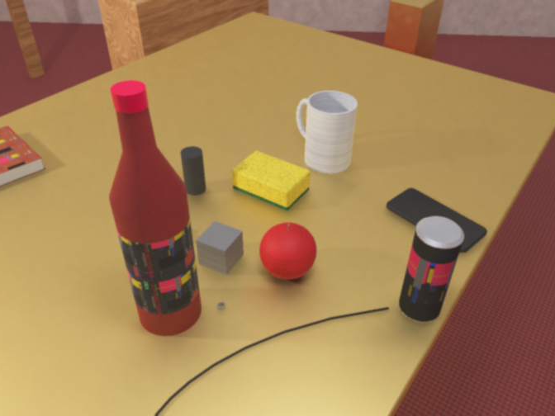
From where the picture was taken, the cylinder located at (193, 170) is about 798 mm away.
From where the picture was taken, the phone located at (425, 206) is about 797 mm away.
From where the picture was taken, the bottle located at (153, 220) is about 505 mm away.
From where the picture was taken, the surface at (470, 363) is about 1418 mm away.
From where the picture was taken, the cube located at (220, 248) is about 670 mm away.
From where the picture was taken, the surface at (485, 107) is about 1071 mm away.
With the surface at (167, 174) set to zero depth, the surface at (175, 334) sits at 113 mm.
